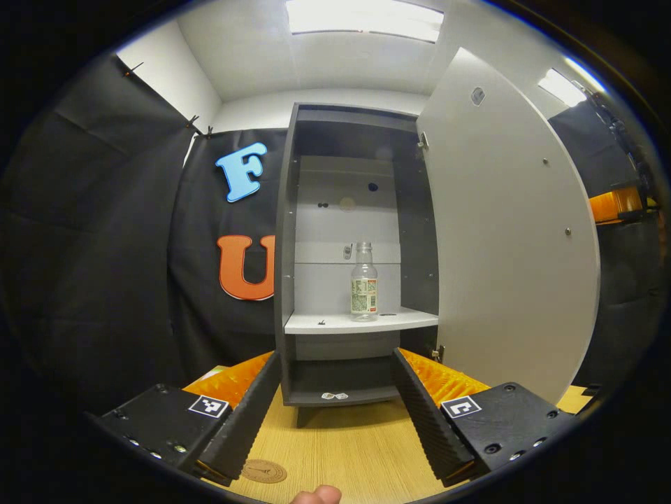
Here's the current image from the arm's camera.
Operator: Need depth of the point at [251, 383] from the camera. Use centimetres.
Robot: It's about 9.5 centimetres away.
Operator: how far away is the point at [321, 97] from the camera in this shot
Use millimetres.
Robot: The camera is 1454 millimetres from the point at [321, 97].
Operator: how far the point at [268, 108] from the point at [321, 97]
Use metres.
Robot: Estimated: 0.452 metres.
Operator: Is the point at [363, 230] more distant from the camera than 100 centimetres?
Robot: No
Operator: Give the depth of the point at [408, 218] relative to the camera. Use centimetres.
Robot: Depth: 66.7 centimetres.
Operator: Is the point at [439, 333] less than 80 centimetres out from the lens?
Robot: Yes
